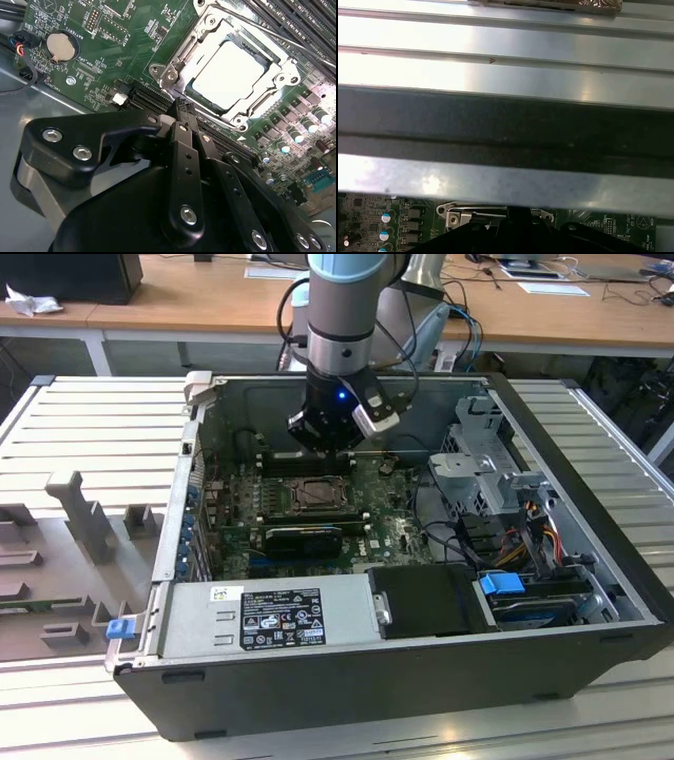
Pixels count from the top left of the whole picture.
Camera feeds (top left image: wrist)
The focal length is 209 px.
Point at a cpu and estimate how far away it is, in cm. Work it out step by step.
Pixel: (231, 73)
Endpoints: (211, 101), (247, 54)
Size in pixels = √((247 − 211)² + (101 − 54)²) = 59 px
True size ≈ 4.3 cm
Distance from the camera = focal length × true size ÷ size in pixels = 209 × 4.3 ÷ 59 = 15.2 cm
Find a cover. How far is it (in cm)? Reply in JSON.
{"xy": [213, 40], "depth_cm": 14.2}
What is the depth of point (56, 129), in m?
0.074
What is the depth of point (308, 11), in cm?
13.4
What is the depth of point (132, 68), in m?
0.161
